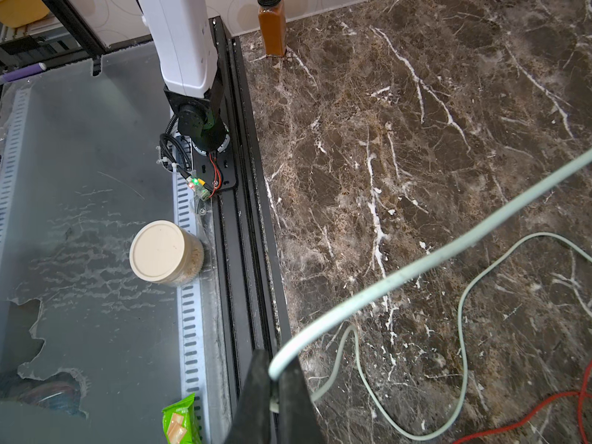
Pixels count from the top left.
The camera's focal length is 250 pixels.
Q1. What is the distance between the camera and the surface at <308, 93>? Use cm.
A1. approximately 48 cm

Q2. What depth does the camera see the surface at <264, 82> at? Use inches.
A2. approximately 19 in

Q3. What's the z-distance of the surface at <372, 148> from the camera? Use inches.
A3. approximately 17 in

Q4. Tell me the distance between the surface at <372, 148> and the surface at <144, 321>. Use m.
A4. approximately 0.46 m

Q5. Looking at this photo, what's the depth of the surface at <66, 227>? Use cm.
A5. approximately 42 cm

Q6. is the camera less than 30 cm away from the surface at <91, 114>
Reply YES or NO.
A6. NO

